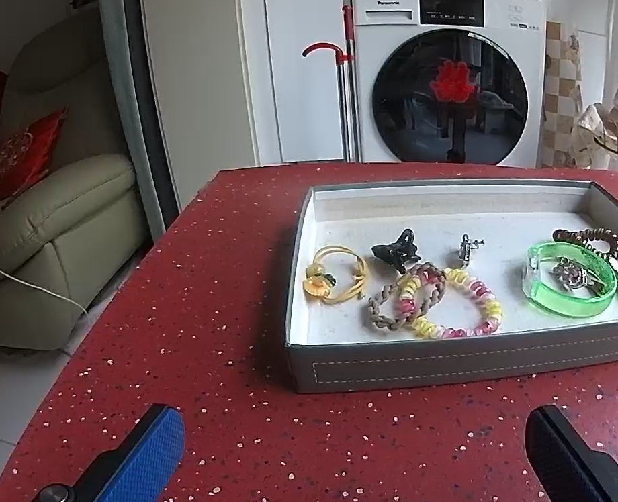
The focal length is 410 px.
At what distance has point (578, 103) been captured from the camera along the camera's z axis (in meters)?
1.142

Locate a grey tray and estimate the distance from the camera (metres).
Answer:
(498,357), 0.195 metres

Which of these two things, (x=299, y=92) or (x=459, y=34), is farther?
(x=299, y=92)

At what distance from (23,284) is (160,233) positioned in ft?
1.587

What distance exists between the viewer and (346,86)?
3.404ft

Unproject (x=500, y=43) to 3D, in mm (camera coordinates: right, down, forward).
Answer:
(563, -655, 1059)

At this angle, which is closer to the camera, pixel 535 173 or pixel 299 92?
pixel 535 173

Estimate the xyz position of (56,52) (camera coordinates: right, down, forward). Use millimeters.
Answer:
(-1000, -790, 1263)

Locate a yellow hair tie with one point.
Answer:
(334,273)

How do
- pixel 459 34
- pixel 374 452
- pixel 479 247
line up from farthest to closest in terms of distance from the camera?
pixel 459 34 → pixel 479 247 → pixel 374 452

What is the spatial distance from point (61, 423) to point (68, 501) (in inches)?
7.78

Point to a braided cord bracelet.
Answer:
[408,294]

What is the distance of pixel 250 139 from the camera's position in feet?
3.463

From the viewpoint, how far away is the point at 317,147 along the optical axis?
1359 millimetres

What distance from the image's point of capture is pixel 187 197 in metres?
1.165

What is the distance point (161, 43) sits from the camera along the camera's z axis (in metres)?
0.936

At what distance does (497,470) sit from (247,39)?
1.061 metres

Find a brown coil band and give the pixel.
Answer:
(592,237)

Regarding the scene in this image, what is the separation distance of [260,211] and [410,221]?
161mm

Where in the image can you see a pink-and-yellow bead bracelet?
[451,305]

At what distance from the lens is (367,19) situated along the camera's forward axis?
3.599ft

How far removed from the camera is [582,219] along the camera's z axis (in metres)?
0.350

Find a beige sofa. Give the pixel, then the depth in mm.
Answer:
(35,239), 778 mm
